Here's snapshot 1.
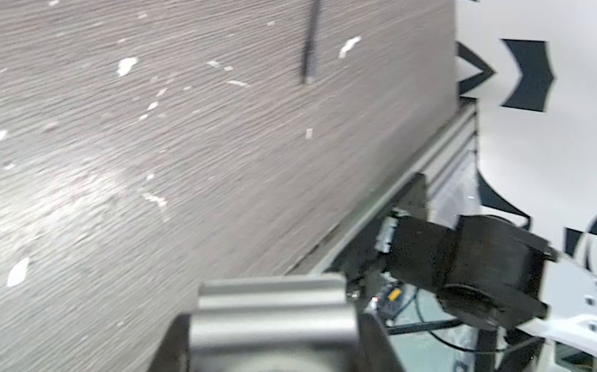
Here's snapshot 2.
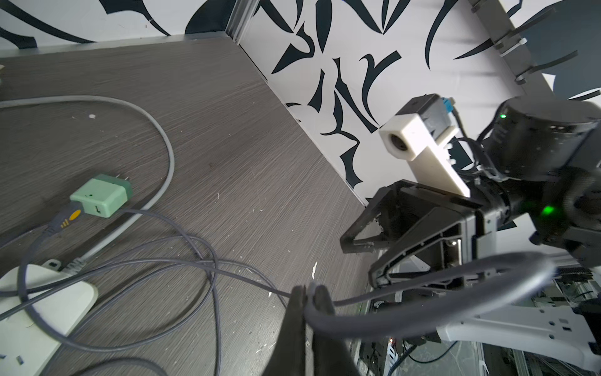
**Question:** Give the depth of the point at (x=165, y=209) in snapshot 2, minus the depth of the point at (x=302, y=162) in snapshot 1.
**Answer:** -2.8 inches

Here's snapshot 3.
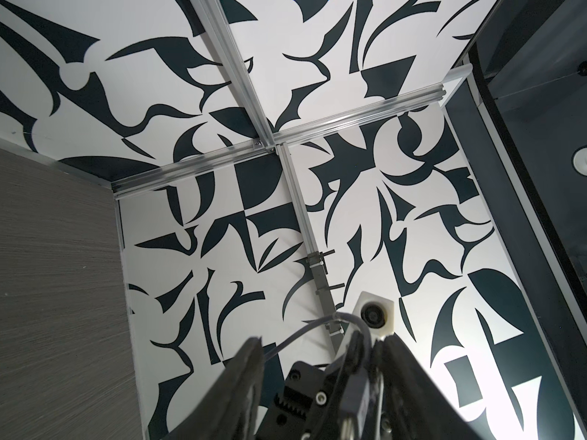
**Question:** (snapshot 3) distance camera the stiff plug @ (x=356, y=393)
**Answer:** approximately 3.6 inches

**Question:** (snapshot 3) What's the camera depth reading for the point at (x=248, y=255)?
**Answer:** approximately 26.8 inches

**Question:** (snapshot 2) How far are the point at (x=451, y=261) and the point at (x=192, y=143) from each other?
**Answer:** approximately 16.9 inches

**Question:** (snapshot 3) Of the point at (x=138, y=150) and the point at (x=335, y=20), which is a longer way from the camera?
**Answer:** the point at (x=138, y=150)

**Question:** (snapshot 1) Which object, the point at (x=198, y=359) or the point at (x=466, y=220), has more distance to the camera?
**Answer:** the point at (x=466, y=220)

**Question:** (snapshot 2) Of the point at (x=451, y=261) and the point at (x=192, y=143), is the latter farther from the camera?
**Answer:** yes

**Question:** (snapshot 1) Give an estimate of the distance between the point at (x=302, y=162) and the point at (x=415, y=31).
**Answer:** approximately 9.5 inches

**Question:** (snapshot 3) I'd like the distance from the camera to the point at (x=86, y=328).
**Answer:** approximately 20.3 inches

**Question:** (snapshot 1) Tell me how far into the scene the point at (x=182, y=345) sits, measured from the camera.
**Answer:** approximately 3.3 inches

